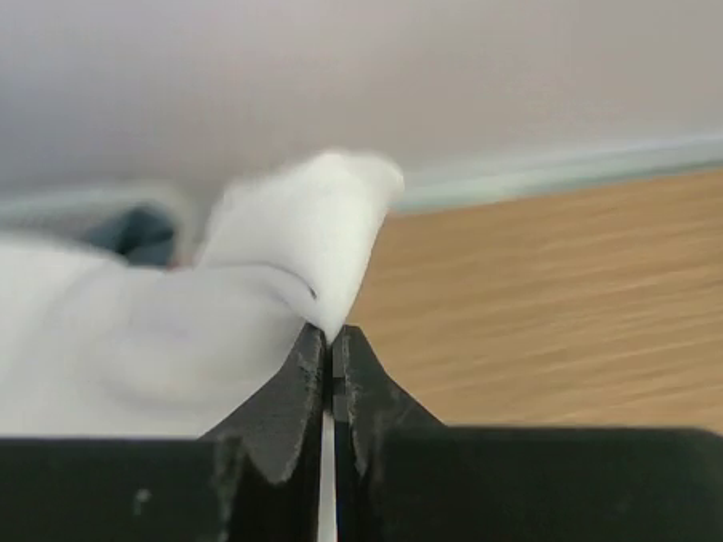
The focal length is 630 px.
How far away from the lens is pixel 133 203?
0.488m

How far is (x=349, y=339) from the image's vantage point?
131 mm

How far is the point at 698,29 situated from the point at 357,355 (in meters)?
0.500

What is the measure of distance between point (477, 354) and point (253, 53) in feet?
1.081

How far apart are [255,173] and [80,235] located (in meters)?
0.155

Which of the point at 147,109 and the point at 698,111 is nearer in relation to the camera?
the point at 147,109

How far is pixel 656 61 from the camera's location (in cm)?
52.0

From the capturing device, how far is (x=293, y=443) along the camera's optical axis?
0.077 m

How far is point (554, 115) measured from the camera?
1.858ft

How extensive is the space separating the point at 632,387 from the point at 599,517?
1.972 ft

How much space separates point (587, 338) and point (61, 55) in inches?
19.34

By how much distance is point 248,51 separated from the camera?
0.408 meters

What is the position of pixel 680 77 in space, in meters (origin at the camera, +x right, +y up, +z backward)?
(0.280, 0.170, -0.549)

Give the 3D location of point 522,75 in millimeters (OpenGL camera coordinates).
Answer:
(128, 155, -498)

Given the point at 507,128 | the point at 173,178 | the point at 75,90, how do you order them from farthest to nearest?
the point at 507,128, the point at 173,178, the point at 75,90

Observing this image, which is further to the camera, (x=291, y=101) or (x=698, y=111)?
(x=698, y=111)

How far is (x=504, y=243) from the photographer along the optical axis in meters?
0.623

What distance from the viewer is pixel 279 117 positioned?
48.2cm

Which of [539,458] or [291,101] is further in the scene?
[291,101]

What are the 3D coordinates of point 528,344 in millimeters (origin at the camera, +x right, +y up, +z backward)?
(154, -68, -586)

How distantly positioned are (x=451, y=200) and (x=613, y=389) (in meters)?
0.234

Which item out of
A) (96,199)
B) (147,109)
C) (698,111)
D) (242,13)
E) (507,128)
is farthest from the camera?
(698,111)

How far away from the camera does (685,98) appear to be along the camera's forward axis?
58.7 centimetres
